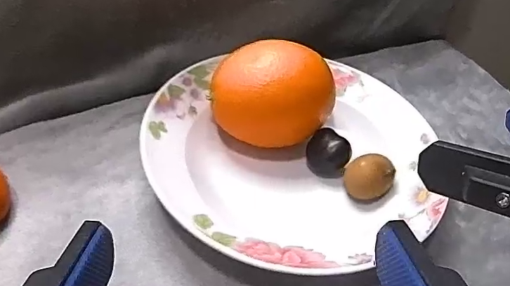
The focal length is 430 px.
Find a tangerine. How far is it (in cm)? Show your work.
Location: (274, 87)
Edges: (211, 93), (335, 93)
Apparent size = 335 - 211 = 124 px
Physical size ≈ 7.3 cm
Depth = focal length × physical size / apparent size = 430 × 7.3 / 124 = 25.3 cm
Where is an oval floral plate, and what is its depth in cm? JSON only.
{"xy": [254, 205], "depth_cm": 23.2}
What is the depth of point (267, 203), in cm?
23.4
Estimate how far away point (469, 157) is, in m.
0.129
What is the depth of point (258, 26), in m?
0.323
